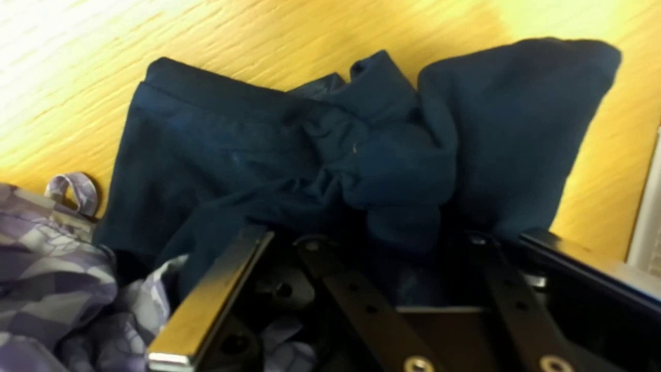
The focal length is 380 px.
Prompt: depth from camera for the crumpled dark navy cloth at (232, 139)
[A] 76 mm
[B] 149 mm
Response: B

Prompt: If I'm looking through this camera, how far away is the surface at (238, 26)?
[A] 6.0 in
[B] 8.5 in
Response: A

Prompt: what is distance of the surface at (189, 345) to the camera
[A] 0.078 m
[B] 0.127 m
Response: A

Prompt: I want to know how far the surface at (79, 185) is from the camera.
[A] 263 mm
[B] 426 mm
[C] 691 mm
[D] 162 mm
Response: D

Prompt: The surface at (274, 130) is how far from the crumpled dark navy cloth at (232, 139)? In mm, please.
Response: 17 mm

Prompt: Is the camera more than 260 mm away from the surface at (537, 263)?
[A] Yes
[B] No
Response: B

